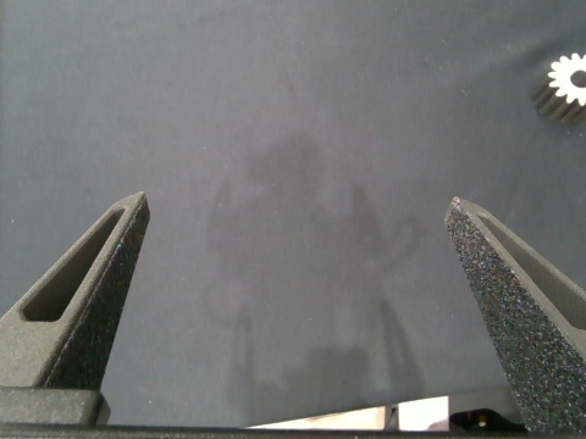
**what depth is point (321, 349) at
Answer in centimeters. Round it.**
28 centimeters, roughly.

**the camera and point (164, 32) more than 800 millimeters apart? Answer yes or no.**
no

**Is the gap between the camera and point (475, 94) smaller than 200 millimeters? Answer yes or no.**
no

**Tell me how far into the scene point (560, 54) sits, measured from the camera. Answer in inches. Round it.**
13 inches or so.

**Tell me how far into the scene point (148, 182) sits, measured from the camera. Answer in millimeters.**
It's about 325 millimeters away.

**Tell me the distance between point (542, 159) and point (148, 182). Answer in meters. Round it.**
The distance is about 0.31 meters.

